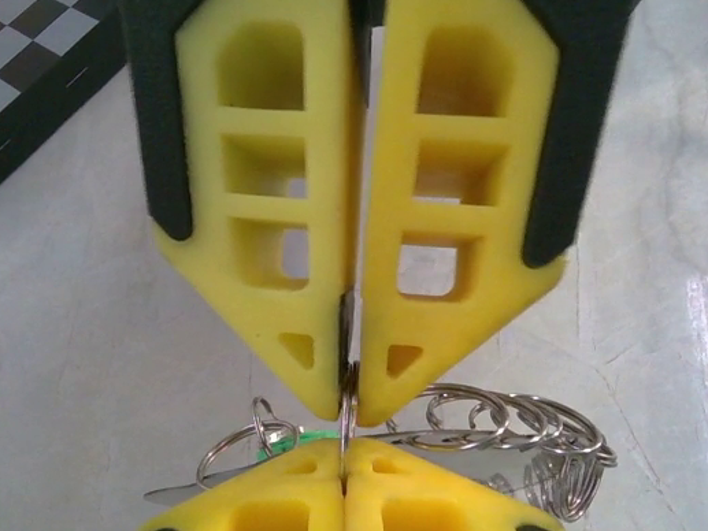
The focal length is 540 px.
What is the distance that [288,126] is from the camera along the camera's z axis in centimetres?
6.5

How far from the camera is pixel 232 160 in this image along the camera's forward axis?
69mm

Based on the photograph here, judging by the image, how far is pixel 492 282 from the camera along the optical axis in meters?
0.069

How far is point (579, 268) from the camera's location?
283 mm

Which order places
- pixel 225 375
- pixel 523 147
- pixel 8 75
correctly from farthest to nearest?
pixel 8 75
pixel 225 375
pixel 523 147

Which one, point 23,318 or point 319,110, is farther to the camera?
point 23,318

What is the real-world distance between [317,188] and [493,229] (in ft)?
0.073

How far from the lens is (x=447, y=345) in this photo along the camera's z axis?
73 millimetres

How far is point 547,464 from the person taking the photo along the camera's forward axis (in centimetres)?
23.9

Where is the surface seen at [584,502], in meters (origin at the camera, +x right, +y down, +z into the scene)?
(0.098, 0.102, 0.230)

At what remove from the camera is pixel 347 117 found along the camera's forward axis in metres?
0.065

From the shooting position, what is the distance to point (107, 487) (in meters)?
0.278

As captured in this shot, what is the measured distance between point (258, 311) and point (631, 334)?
0.793ft

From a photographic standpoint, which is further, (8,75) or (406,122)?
(8,75)

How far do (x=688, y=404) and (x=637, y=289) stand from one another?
59 millimetres

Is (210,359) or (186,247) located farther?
(210,359)

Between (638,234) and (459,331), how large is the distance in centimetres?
25.4

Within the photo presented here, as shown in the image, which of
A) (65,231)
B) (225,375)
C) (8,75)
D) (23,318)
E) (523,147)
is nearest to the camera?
(523,147)

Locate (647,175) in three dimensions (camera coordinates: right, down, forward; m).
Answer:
(0.162, -0.050, 0.300)

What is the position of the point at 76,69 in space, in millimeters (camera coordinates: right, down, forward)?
(-211, -149, 401)

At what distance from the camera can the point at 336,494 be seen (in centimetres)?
7.2

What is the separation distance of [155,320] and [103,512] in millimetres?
106
